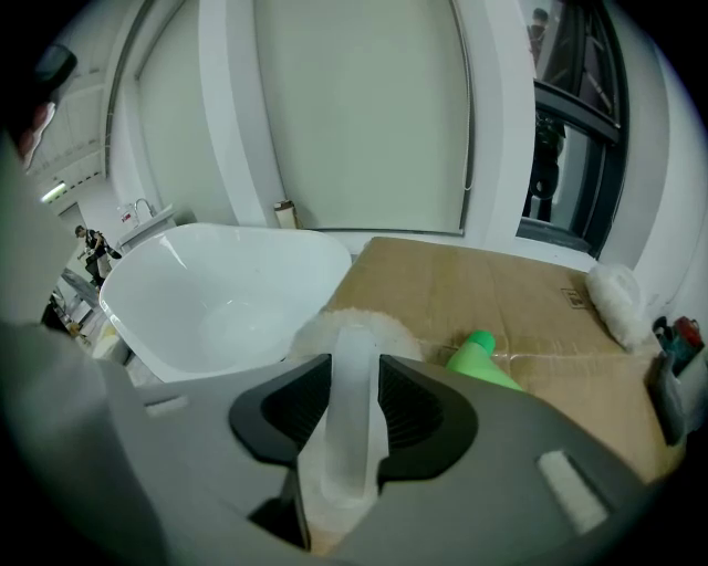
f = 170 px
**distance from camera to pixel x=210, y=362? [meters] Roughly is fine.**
It's roughly 0.60 m from the lens.

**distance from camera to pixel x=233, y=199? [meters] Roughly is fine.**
It's roughly 0.64 m from the lens.

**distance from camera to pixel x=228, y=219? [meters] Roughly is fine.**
It's roughly 0.93 m from the lens.

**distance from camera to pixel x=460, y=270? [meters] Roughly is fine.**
It's roughly 0.27 m from the lens.

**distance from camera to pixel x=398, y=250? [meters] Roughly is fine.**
It's roughly 0.34 m from the lens.

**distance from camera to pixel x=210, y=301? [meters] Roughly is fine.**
It's roughly 0.79 m from the lens.

